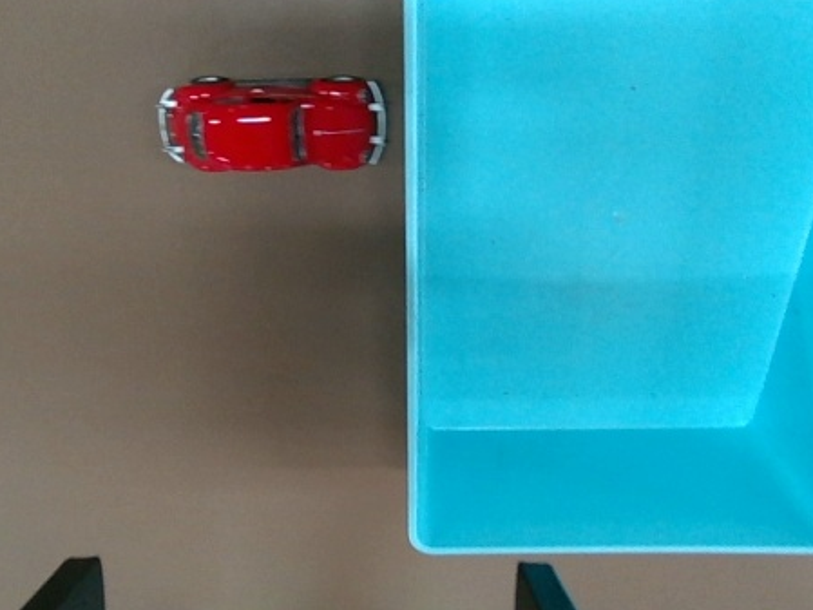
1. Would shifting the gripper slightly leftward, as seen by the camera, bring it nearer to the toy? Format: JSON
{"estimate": "yes"}
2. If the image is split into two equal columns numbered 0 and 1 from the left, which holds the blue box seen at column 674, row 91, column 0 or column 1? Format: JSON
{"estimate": "column 1"}
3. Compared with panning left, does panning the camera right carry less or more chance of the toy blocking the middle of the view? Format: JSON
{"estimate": "less"}
